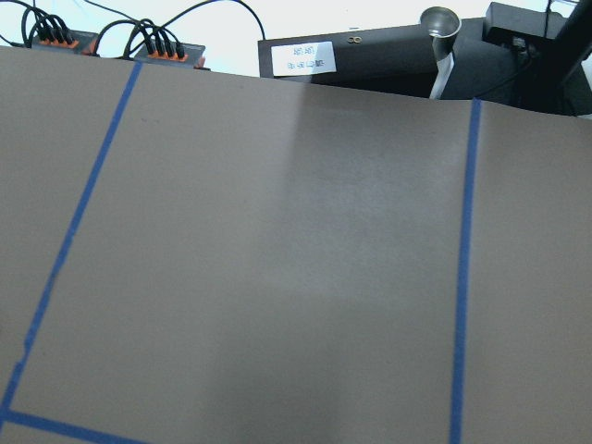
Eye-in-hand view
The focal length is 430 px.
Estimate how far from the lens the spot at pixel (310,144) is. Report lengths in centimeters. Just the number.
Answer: 47.6
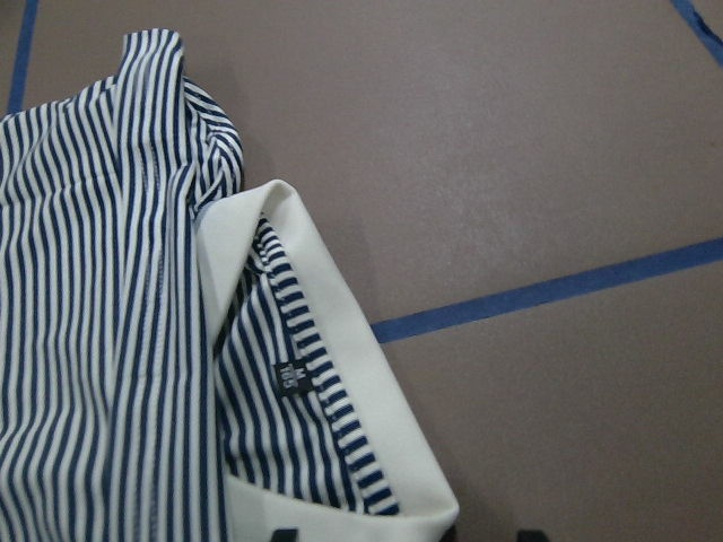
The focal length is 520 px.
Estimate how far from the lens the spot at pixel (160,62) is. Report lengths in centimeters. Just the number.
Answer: 26.8
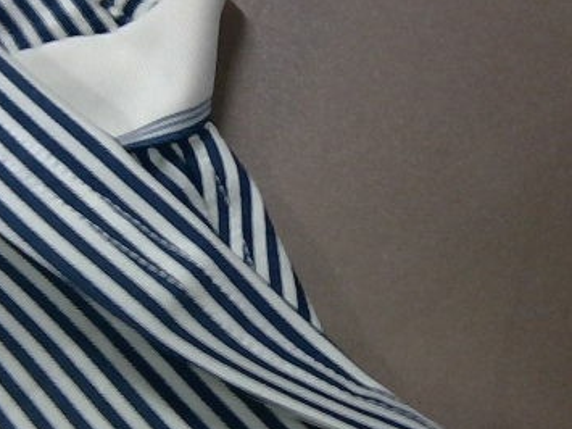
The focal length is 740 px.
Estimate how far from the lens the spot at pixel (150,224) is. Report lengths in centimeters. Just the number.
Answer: 17.1
